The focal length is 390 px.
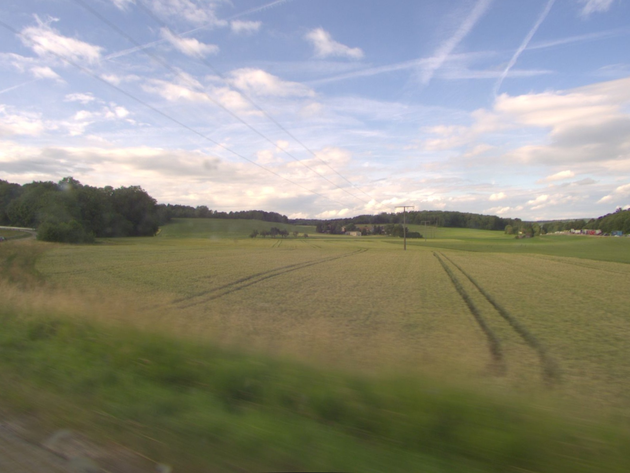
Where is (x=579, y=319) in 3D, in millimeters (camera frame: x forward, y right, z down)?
(24034, 16188, 4857)

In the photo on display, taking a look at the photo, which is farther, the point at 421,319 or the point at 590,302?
the point at 590,302

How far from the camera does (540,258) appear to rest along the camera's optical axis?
80.6m

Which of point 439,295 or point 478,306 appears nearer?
point 478,306

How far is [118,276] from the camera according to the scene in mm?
39880

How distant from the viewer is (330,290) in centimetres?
3315

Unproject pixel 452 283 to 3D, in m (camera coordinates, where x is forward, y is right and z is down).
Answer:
(37.98, 13.40, 4.43)

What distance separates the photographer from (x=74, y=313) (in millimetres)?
6207

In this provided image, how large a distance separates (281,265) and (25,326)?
4611 cm

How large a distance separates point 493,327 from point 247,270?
3054 centimetres

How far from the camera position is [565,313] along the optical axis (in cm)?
2557

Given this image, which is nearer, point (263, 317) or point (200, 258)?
point (263, 317)

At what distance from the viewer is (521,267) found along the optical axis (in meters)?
58.9

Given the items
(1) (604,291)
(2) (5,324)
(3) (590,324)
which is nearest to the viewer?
(2) (5,324)

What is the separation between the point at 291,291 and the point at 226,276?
35.5ft

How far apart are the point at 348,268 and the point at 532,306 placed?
1010 inches

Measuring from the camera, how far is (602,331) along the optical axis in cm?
2130

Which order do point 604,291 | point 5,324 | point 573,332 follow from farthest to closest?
point 604,291
point 573,332
point 5,324

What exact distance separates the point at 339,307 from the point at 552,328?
12541mm

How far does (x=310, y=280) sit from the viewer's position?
129 feet

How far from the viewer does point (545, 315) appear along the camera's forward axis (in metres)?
24.8

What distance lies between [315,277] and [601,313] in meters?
24.0

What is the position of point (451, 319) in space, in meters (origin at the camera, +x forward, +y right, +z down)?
(23.23, 8.11, 4.77)
